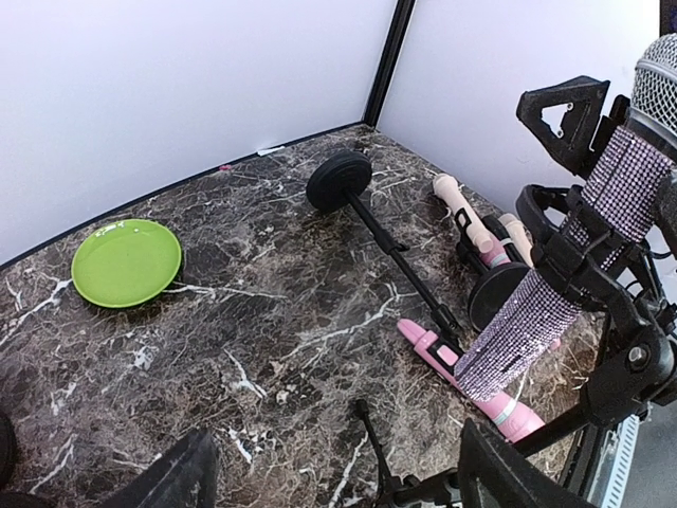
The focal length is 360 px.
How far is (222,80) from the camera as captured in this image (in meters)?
0.534

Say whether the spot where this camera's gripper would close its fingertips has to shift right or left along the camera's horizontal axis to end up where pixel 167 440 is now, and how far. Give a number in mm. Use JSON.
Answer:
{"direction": "left", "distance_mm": 160}

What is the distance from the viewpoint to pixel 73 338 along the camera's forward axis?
0.340m

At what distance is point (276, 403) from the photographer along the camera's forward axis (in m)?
0.354

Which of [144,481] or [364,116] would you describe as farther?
[364,116]

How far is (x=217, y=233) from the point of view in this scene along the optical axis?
1.650 feet

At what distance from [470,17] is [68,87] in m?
0.769

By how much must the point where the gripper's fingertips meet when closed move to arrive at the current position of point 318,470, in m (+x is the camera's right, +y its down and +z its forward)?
(-0.013, 0.155, 0.220)

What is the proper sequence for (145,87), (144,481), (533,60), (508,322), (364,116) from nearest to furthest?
1. (144,481)
2. (508,322)
3. (145,87)
4. (533,60)
5. (364,116)

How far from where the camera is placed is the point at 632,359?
9.1 cm

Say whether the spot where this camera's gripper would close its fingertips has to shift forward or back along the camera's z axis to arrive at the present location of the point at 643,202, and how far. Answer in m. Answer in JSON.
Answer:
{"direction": "forward", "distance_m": 0.026}

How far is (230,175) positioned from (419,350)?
424 millimetres

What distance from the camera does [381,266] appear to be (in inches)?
20.78

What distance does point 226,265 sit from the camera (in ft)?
1.534

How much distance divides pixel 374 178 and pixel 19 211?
617mm

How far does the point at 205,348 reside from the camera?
1.245ft

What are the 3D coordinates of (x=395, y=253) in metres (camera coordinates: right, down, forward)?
(0.088, -0.003, 0.487)

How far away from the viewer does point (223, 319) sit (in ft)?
1.348

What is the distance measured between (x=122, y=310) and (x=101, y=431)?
0.490 feet

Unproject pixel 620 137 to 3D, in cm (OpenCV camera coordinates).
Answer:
(13.5, -5.5, 12.5)

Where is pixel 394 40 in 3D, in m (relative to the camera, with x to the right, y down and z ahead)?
(0.156, -0.520, 0.766)

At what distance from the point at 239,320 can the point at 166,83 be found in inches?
14.17

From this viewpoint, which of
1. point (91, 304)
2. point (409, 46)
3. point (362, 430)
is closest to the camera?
point (362, 430)

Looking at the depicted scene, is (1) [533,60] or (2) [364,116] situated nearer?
(1) [533,60]

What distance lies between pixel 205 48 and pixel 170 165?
8.04 inches

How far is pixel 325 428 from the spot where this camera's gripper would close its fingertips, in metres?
0.281

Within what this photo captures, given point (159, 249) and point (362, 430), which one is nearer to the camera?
point (362, 430)
